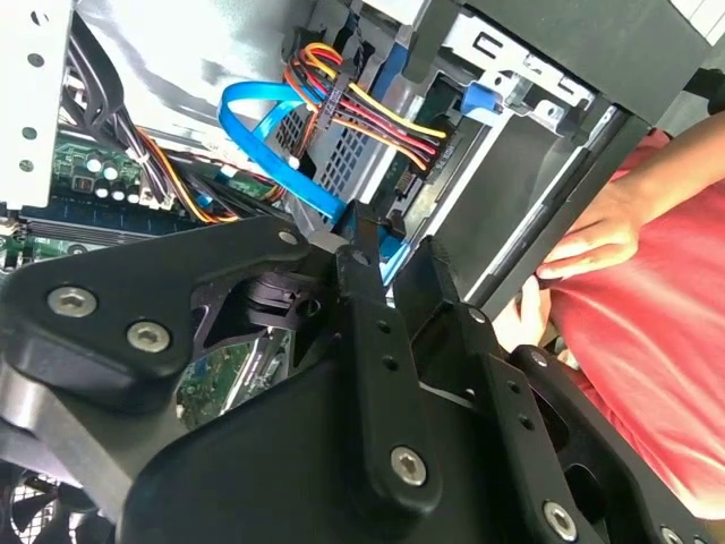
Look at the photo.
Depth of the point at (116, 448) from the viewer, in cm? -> 6.0 centimetres
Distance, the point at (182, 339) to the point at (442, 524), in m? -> 0.047 metres
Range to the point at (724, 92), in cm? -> 58.3 centimetres
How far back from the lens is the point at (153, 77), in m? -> 0.270 metres
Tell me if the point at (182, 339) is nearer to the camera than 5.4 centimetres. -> no
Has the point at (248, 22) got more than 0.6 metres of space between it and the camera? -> no
